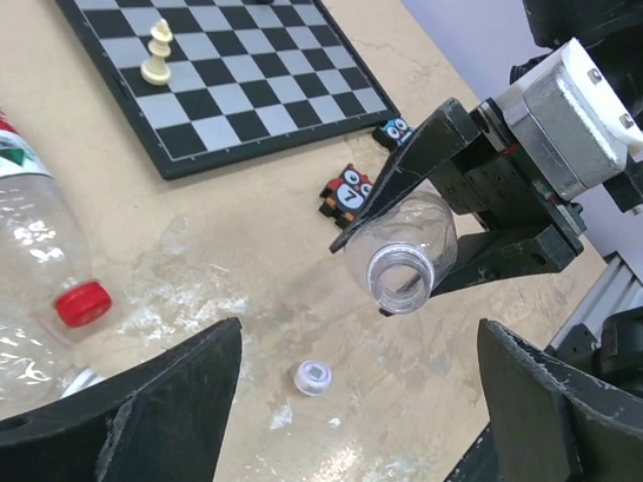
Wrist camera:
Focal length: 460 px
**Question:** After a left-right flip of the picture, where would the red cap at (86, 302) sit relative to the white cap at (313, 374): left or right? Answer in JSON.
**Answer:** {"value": "right"}

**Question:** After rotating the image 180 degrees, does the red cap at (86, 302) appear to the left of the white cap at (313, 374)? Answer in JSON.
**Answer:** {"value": "no"}

